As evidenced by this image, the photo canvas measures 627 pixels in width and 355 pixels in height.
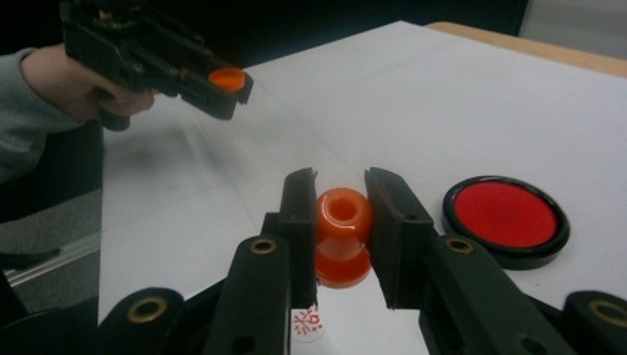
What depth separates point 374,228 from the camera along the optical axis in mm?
83

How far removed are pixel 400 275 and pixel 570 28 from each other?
1767 mm

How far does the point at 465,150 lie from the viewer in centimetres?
27.0

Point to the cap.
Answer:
(226, 76)

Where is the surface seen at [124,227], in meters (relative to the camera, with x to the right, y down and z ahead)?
(-0.148, 0.039, 0.252)

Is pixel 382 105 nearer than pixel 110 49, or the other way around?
pixel 110 49

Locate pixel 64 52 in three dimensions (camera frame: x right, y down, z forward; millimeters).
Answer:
(-180, -90, 231)

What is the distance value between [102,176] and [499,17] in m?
1.51

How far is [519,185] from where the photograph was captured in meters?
0.21

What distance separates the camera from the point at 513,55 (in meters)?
0.40

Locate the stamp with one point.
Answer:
(342,237)

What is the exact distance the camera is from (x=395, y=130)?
306 mm

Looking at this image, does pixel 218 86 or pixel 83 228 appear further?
pixel 83 228

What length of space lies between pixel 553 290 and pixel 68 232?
1.52 m

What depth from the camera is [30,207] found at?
3.868 ft

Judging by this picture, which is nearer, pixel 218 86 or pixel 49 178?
pixel 218 86

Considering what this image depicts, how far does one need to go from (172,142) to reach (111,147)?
7.1cm

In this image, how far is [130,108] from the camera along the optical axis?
0.883 feet

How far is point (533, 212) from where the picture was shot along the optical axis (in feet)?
0.64
